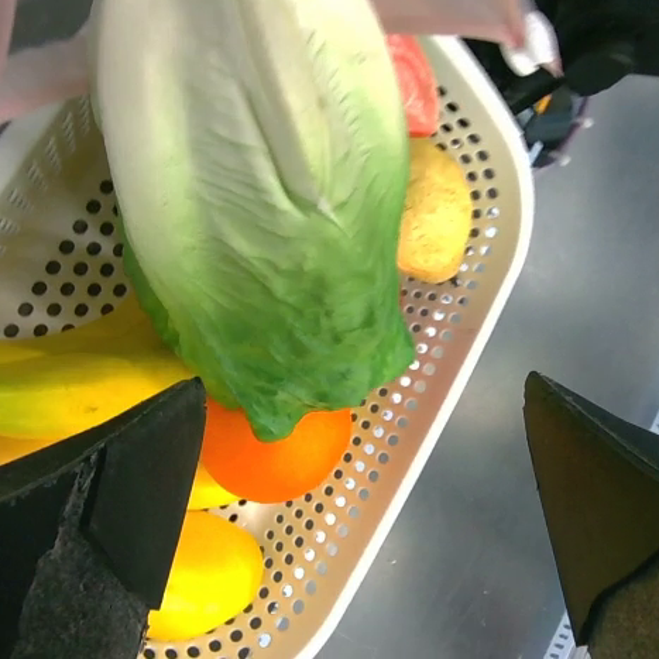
> How much more must the gripper move forward for its fingers to be level with the cabbage? I need it in centimeters. Just the number.
4
> Exercise: find the lateral displacement from the fingertips to the cabbage. I need it in centimeters.
3 left
